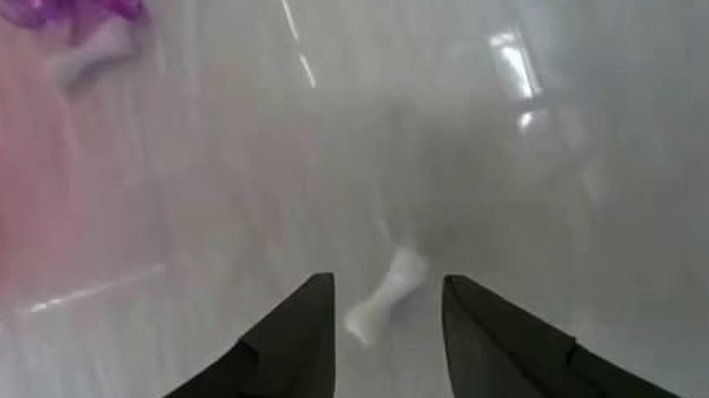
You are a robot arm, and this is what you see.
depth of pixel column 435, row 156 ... 12.4 cm
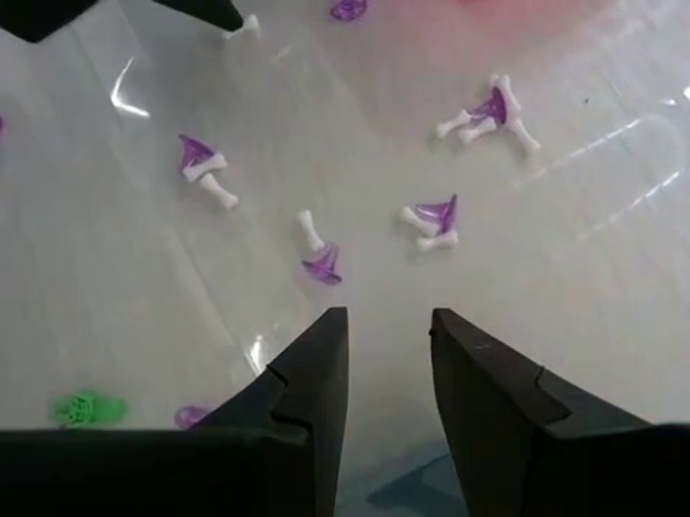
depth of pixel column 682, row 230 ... 27.1 cm
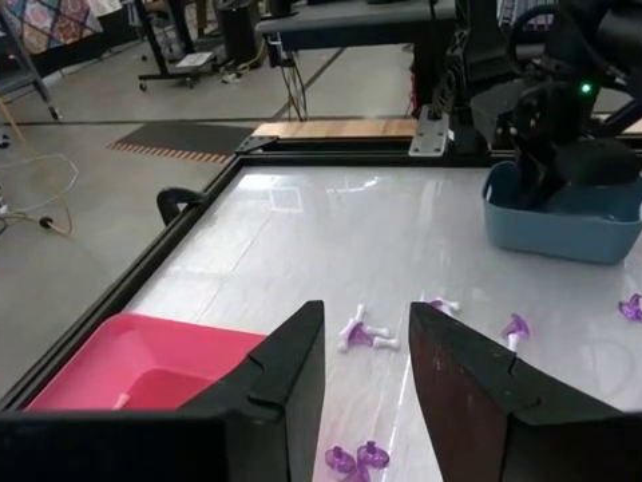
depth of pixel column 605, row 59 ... 33.5 cm
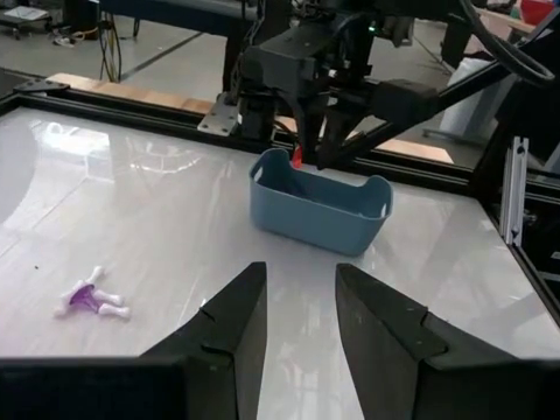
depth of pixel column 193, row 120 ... 60.7 cm
